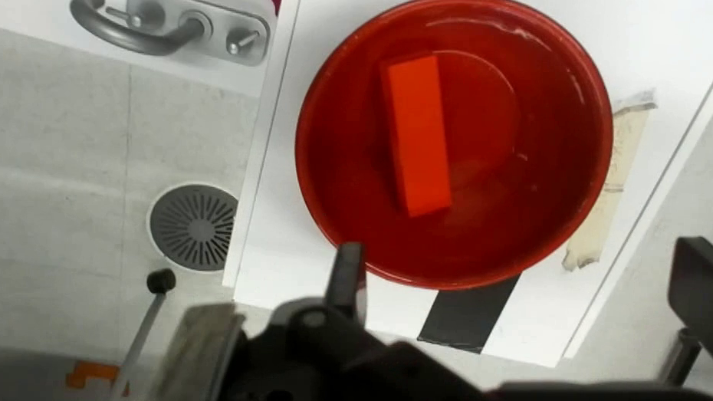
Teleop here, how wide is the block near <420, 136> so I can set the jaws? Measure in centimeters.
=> 2.9 cm
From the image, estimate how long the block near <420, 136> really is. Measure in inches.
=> 3.3 in
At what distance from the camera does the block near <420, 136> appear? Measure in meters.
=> 0.300 m
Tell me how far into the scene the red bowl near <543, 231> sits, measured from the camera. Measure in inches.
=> 11.9 in
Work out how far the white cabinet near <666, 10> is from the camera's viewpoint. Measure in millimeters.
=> 304 mm
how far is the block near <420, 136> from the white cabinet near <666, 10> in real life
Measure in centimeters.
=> 15.0 cm
